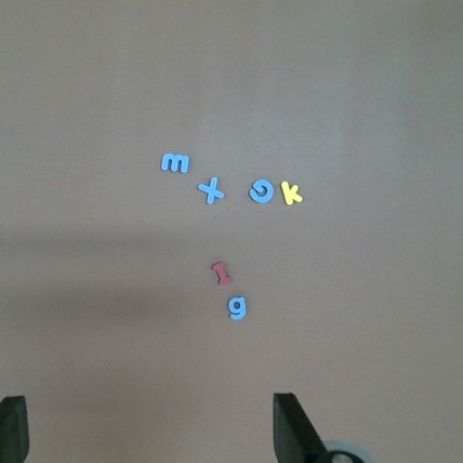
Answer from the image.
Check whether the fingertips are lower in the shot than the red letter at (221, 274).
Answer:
yes
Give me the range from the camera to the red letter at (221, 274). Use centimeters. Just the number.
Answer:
60.4
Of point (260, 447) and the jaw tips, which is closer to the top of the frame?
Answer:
the jaw tips
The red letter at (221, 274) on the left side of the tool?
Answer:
no
